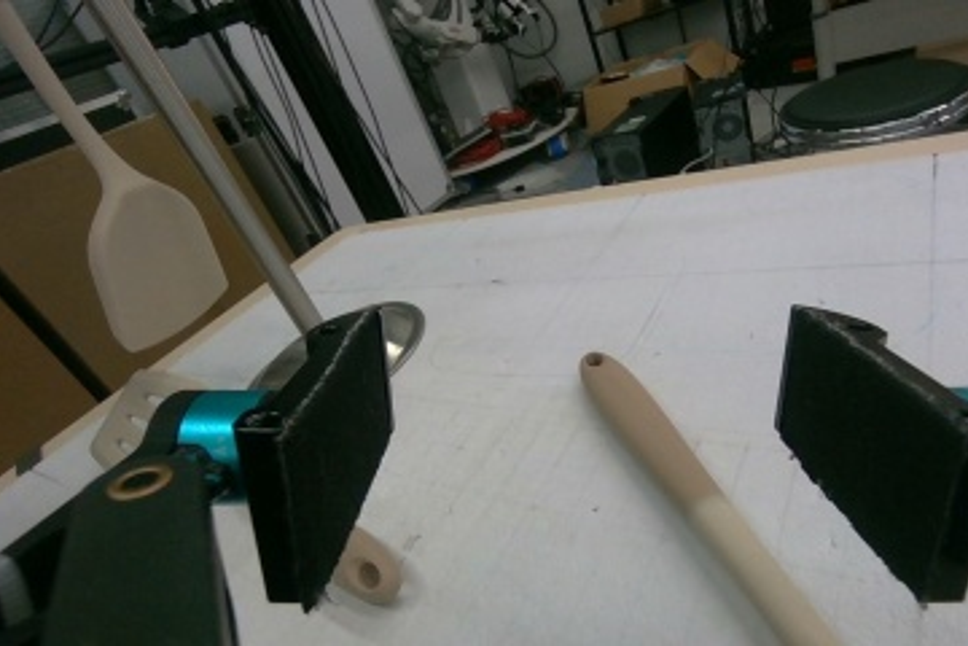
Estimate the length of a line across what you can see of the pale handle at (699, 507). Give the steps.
Actual size ≈ 1.5 cm
Endpoints: (687, 518), (721, 491)
Size in pixels = sqrt((721 - 687)^2 + (518 - 491)^2) = 43 px
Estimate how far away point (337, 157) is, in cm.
153.0
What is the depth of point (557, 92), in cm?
349.2
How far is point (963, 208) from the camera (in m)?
0.309
